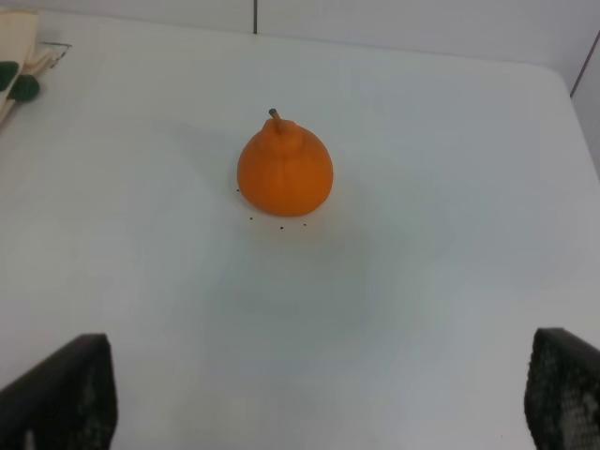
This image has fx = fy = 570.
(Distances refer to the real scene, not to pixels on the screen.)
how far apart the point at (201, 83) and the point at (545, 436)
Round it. approximately 0.58 meters
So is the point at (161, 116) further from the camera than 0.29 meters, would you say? yes
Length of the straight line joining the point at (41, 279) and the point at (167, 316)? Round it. approximately 0.10 meters
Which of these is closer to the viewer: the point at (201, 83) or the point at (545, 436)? the point at (545, 436)
